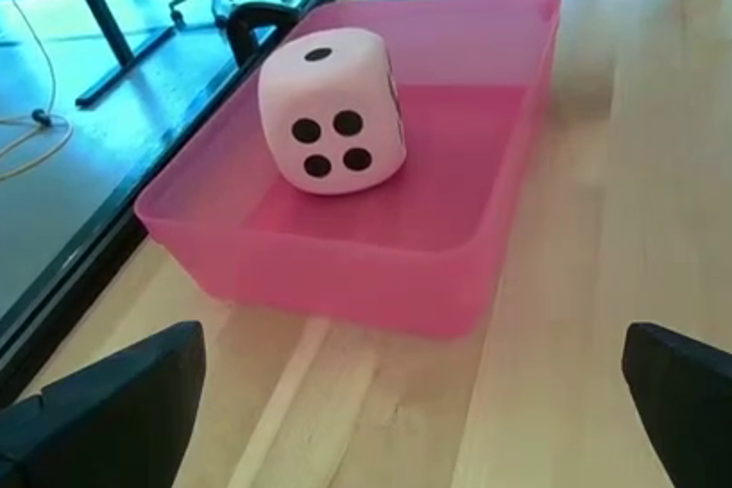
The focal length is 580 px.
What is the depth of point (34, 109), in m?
2.358
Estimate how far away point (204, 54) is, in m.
2.418
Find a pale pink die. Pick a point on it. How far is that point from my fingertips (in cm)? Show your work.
Where the fingertips would meet: at (407, 347), depth ≈ 11.0 cm
Pale pink die: at (331, 109), depth ≈ 32.7 cm
Forward = object depth - fingertip depth = 32.7 - 11.0 = 21.7 cm
Right of the fingertips ≈ -2.2 cm
Down from the fingertips ≈ -9.6 cm
Total distance = √(forward² + right² + down²) = √(21.7² + (-2.2)² + (-9.6)²) = 23.8 cm
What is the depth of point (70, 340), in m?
0.334
